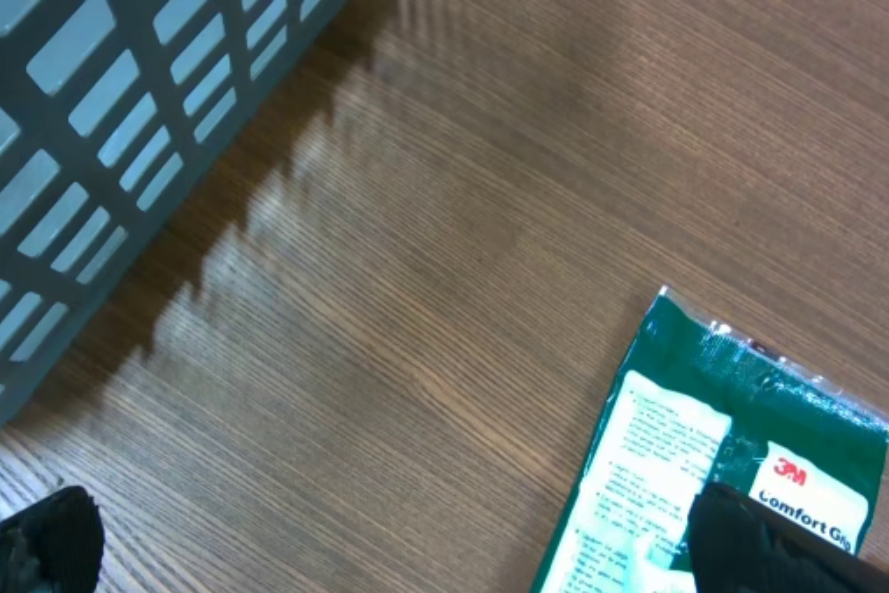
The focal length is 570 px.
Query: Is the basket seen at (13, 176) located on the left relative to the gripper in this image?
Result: Yes
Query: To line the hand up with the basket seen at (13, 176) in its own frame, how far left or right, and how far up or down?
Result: 103 mm to the left, 39 mm up
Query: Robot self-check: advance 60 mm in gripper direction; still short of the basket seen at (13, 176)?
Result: Yes
